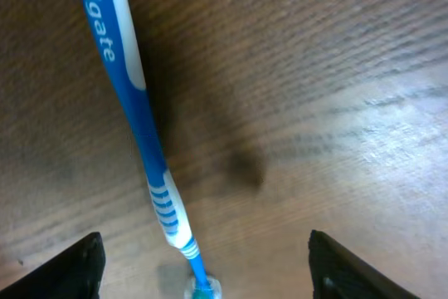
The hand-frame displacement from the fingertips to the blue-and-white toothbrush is 0.024 metres left, 0.075 metres up and 0.008 metres forward.
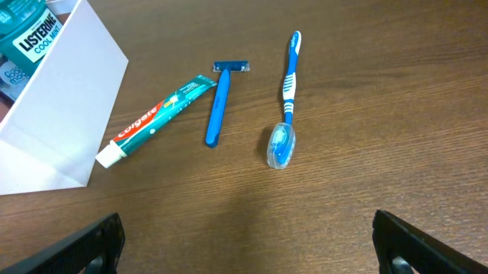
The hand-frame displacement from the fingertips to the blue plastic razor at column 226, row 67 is 0.020 metres left, 0.024 metres up and 0.228 metres forward.
